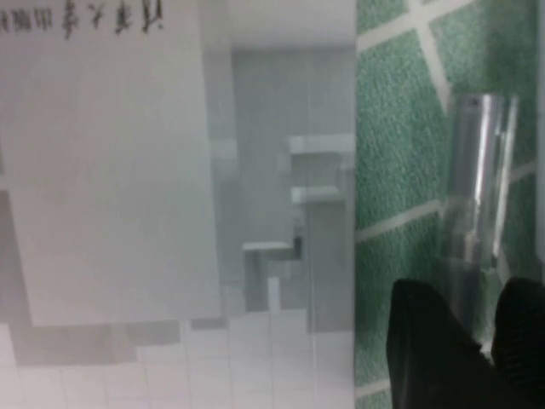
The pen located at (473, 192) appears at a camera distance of 10.5 cm.
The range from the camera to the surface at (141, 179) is 9.4 cm.
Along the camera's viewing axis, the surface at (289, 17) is 8.7 cm out.
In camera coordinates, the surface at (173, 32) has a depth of 8.7 cm.
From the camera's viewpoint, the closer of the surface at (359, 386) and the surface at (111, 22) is the surface at (111, 22).
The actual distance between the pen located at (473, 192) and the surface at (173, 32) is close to 6.5 cm.
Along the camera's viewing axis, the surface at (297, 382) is 10.5 cm out.
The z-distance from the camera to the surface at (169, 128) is 9.2 cm.
